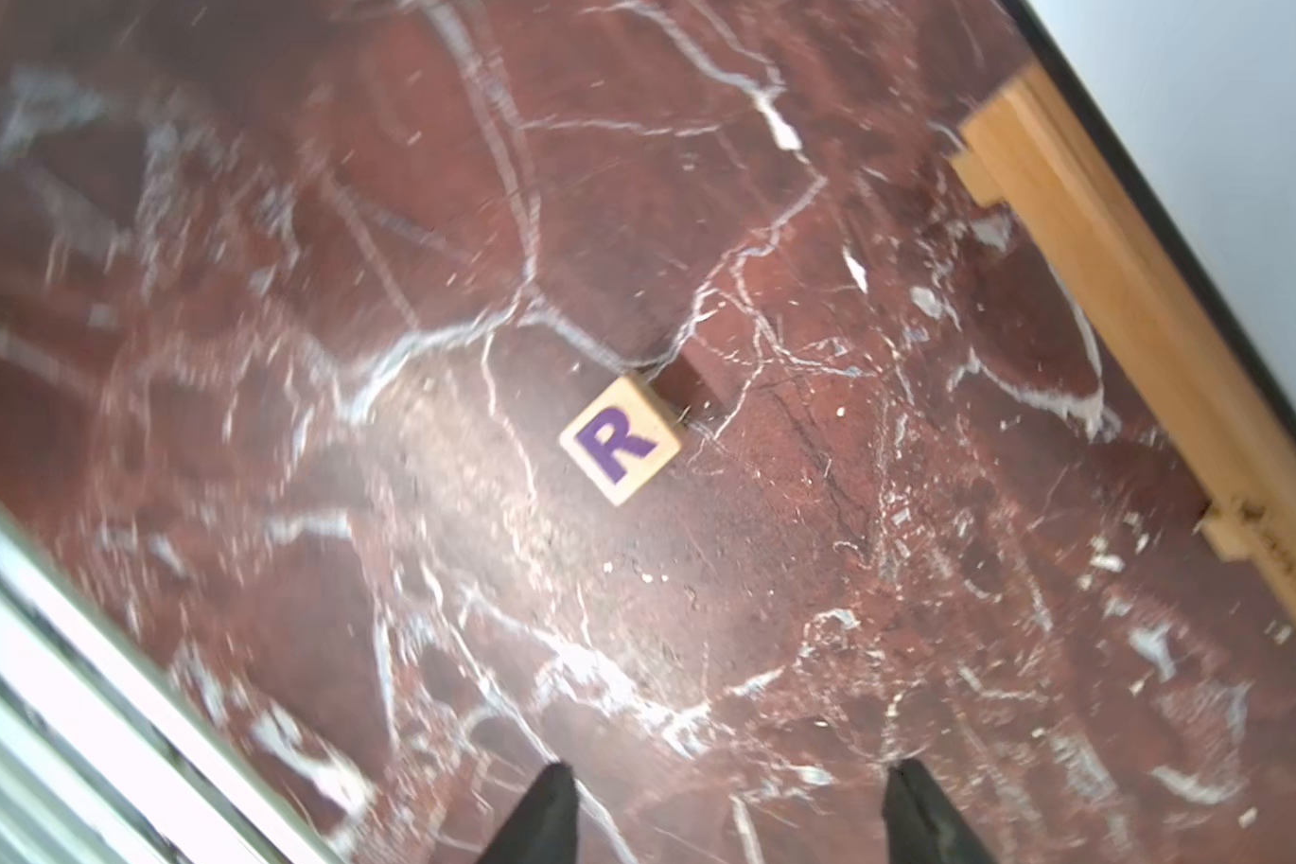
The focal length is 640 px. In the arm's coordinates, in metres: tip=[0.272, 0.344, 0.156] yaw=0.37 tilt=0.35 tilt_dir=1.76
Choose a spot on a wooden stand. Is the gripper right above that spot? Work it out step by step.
Wooden stand: at (1031, 160)
Going straight down, the gripper lands at: (710, 522)
Offset right in the image ≈ 0.082 m
Offset up in the image ≈ 0.107 m
Image right, in the arm's axes = (cos(yaw), sin(yaw)) = (cos(0.37), sin(0.37)) = (0.932, 0.362)
Image up, in the arm's axes = (-sin(yaw), cos(yaw)) = (-0.362, 0.932)
Move = offset right × image right + offset up × image up = 0.082 × (0.932, 0.362) + 0.107 × (-0.362, 0.932) = (0.038, 0.129) m
Goal = tip + move = (0.272, 0.344) + (0.038, 0.129) = (0.310, 0.473) m
Distance to move = √(0.038² + 0.129²) = 0.134 m
Lined up (within 0.02 m)? 0.134 ≥ 0.02, so no
